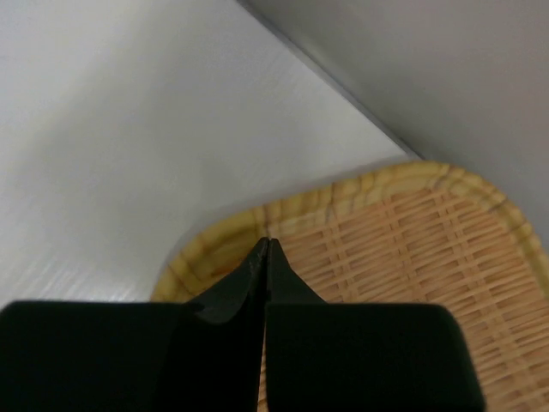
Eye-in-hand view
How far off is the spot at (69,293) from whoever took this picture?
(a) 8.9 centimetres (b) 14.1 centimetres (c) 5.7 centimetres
(b) 14.1 centimetres
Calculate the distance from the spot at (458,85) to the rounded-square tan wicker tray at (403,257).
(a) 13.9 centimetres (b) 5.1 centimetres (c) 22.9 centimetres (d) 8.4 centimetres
(d) 8.4 centimetres
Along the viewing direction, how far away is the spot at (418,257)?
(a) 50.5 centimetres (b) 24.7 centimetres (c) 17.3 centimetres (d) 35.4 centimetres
(c) 17.3 centimetres
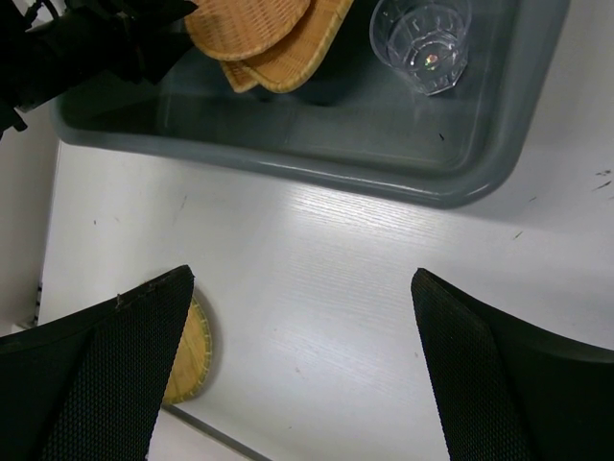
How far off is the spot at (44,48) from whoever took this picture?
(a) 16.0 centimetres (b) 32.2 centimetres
(b) 32.2 centimetres
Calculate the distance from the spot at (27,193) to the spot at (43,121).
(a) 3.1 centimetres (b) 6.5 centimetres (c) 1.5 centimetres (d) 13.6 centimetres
(d) 13.6 centimetres
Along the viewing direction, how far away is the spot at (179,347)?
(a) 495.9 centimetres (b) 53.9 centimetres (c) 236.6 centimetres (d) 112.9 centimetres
(b) 53.9 centimetres
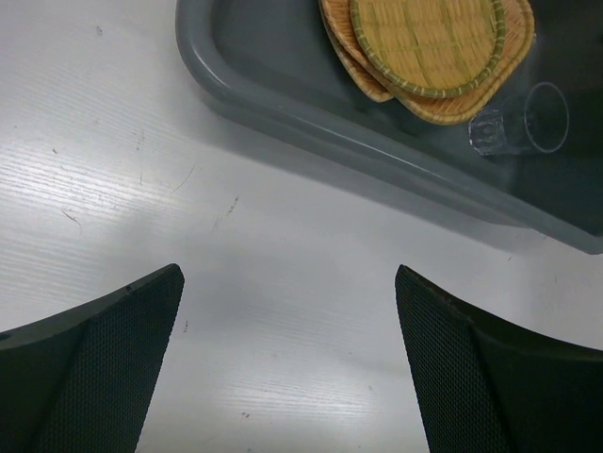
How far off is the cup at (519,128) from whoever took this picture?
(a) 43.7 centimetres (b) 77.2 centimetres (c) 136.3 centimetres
(a) 43.7 centimetres
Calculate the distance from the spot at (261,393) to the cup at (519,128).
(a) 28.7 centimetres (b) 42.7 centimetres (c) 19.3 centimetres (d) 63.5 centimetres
(b) 42.7 centimetres
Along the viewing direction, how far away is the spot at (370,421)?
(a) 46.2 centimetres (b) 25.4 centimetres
(a) 46.2 centimetres
